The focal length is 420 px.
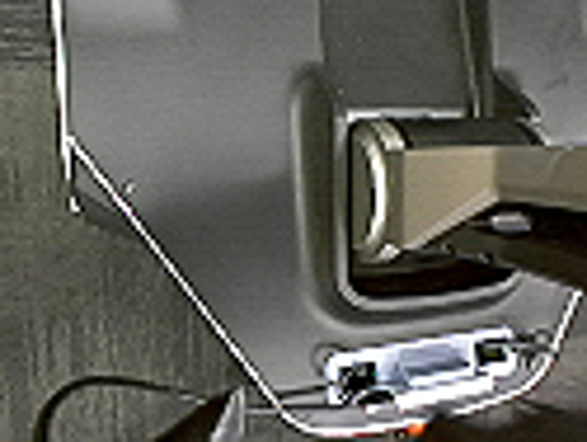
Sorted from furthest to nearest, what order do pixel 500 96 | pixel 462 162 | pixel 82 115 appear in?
1. pixel 500 96
2. pixel 82 115
3. pixel 462 162

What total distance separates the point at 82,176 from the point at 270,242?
170mm

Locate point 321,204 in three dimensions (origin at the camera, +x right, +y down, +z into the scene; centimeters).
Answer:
(2.5, -1.5, 38.0)

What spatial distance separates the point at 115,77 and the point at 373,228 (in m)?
0.25

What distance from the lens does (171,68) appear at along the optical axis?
363 mm

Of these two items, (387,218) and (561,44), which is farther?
(561,44)

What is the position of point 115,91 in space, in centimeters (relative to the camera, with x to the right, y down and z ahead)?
(-14.8, -10.7, 35.1)

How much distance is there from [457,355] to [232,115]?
1.096ft

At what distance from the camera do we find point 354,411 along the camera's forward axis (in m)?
0.41

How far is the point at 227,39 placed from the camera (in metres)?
0.38

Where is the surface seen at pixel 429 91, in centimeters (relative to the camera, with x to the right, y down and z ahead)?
(14.8, -14.0, 45.9)

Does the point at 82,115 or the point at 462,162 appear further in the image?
the point at 82,115

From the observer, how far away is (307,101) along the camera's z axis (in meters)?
0.38

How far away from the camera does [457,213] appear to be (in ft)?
0.89

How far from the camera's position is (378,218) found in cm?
33.3

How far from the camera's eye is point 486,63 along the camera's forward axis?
45.7 centimetres

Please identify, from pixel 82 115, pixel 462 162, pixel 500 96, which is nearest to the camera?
pixel 462 162

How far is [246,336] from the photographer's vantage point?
381 millimetres

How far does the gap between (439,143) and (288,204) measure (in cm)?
14.0

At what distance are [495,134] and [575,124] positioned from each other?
0.20 meters

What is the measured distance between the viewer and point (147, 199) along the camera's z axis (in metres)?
0.36

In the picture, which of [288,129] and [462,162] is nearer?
[462,162]

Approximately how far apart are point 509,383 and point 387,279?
7.59 inches
